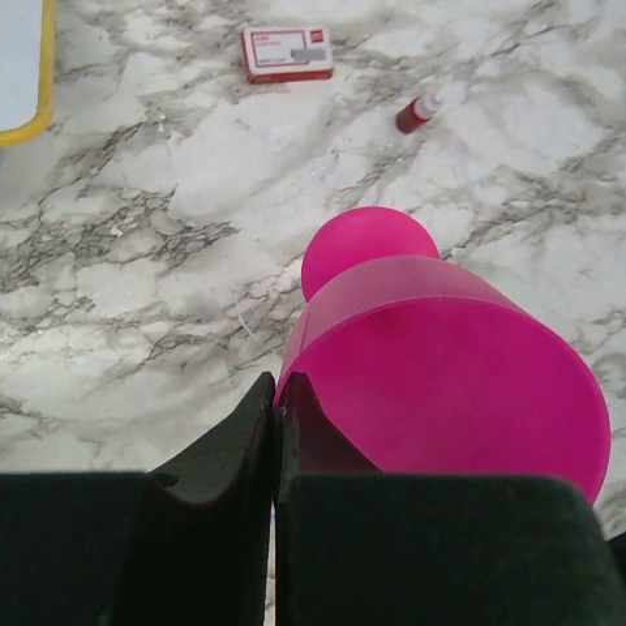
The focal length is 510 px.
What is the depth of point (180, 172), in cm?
39.3
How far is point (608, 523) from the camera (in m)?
0.488
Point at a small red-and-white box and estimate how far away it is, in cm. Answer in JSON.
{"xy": [282, 52], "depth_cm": 39.5}
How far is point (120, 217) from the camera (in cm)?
38.3
